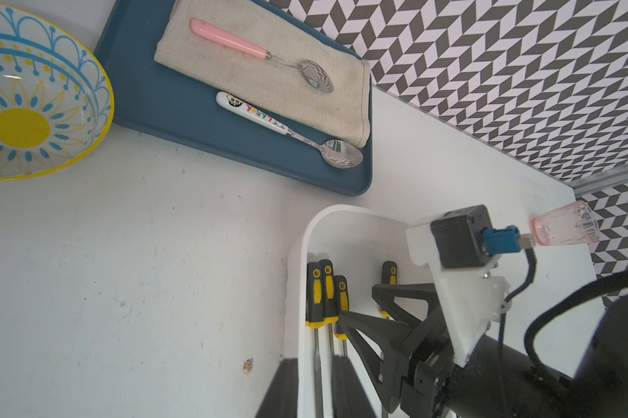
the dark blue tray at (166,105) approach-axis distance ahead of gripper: 24.2 cm
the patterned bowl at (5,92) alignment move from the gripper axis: 24.4 cm left and 6.9 cm up
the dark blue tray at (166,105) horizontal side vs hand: left
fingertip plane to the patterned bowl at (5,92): 17.9 cm
